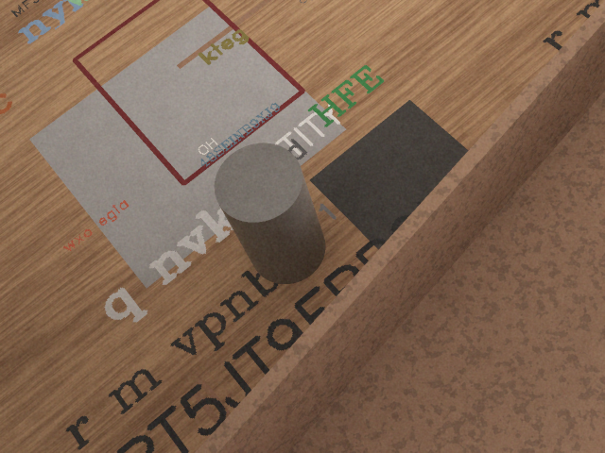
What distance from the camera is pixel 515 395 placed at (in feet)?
1.10

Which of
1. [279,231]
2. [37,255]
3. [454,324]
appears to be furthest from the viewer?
[37,255]

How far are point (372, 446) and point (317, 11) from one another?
23.8 cm

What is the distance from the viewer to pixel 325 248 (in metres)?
0.38

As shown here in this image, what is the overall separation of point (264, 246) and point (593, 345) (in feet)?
0.47

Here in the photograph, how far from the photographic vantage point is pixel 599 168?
373 millimetres

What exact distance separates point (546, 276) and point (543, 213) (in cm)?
3.1

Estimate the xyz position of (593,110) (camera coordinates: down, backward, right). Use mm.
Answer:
(-55, -386, 139)

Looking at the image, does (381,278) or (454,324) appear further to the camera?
(454,324)

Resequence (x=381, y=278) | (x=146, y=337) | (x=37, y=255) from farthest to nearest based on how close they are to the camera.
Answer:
(x=37, y=255)
(x=146, y=337)
(x=381, y=278)

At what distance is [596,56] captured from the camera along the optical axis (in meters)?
0.34

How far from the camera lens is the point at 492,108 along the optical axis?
0.40m

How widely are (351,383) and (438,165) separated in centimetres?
11.6

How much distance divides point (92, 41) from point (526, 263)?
272 millimetres

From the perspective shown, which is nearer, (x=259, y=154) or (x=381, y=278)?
(x=381, y=278)

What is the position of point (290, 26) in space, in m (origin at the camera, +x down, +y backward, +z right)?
(-0.110, -0.445, -0.006)

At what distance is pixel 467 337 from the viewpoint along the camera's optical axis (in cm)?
34.9

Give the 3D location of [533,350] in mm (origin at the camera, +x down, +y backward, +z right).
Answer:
(52, -342, 98)

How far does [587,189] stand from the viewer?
0.37 m

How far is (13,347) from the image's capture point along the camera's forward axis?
0.39 meters

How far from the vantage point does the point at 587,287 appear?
13.78 inches

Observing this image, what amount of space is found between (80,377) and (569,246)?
23.0 centimetres
